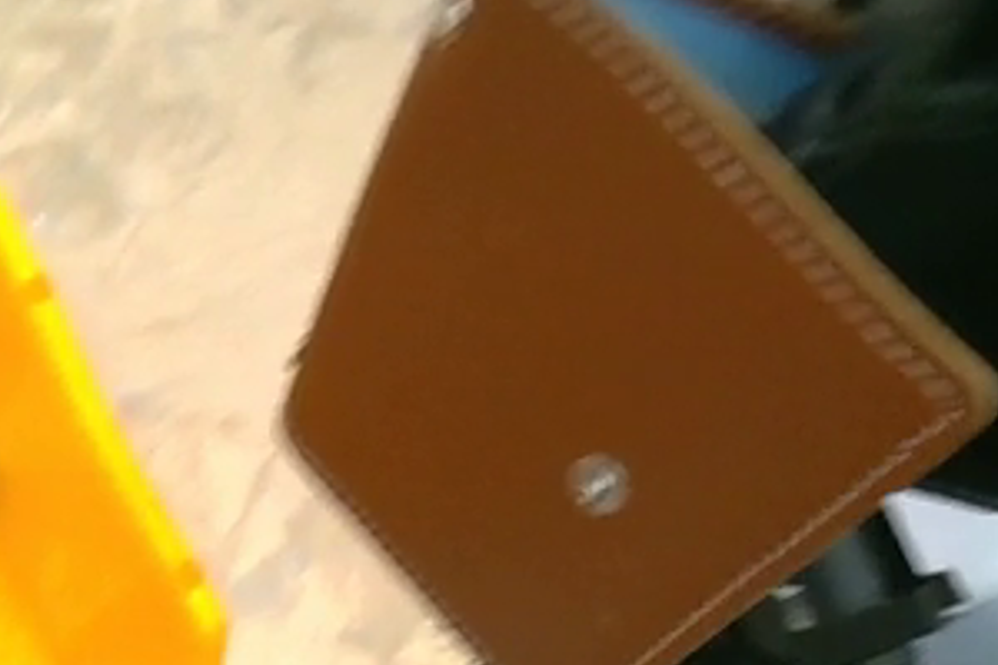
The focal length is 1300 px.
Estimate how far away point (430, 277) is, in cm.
18.0
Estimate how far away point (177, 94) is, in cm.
51.6
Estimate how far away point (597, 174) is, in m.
0.154
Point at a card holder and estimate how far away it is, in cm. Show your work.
Location: (613, 377)
Edges: (419, 56), (829, 541)
Span in pixels = sqrt((829 - 419)^2 + (541 - 56)^2) = 635 px
Real span: about 7.9 cm
Distance from the camera = focal length * real span / span in pixels = 1300 * 7.9 / 635 = 16.2 cm
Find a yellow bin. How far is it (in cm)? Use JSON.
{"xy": [51, 600], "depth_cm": 38.5}
